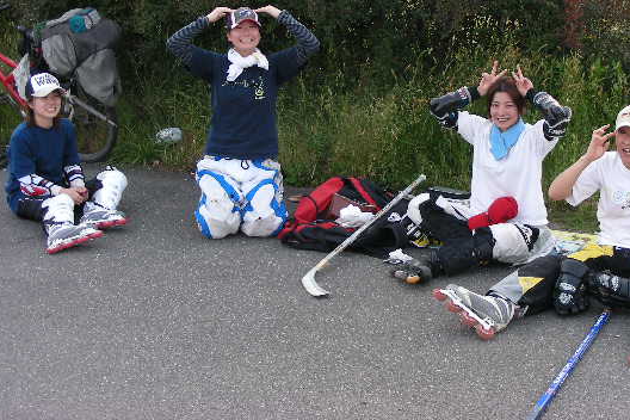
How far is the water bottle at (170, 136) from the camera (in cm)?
712.1
